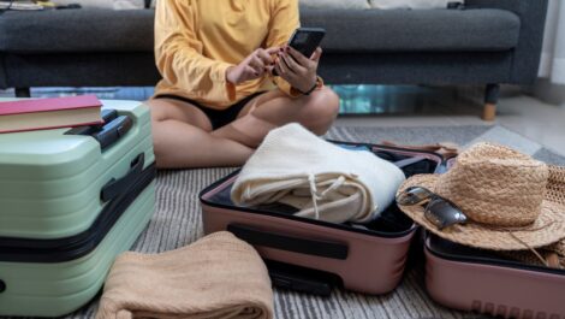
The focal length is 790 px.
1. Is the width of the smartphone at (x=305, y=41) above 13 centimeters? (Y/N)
N.
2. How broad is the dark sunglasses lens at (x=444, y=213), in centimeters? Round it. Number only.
5
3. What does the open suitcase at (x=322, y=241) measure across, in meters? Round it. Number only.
0.38
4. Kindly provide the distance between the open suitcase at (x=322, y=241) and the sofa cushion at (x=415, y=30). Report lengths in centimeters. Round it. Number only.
155
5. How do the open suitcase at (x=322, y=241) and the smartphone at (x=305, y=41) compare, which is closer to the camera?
open suitcase
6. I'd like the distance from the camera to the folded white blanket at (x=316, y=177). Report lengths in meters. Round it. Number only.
1.45
